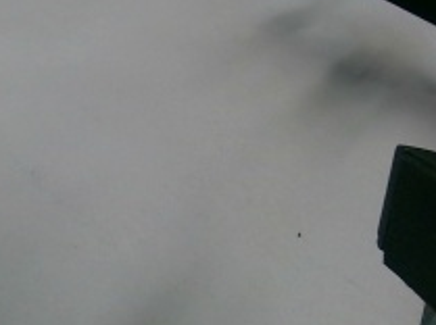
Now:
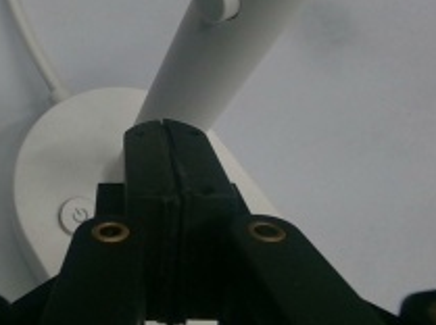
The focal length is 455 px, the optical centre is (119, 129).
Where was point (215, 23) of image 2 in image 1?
moved
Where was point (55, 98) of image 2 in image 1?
out of view
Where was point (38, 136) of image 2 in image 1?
out of view
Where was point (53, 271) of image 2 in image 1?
out of view
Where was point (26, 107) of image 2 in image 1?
out of view
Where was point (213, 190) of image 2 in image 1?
on the gripper
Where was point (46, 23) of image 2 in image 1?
out of view
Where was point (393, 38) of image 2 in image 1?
out of view
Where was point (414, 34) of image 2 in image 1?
out of view
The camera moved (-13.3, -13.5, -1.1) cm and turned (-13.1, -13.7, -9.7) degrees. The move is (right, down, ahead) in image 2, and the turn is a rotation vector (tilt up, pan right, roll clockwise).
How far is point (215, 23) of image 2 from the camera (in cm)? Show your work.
Match in image 1: it moved, so can't triangulate
Estimated depth ≈ 9.7 cm
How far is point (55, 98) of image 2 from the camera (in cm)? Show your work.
Match in image 1: out of view, so can't triangulate
Estimated depth ≈ 22.2 cm
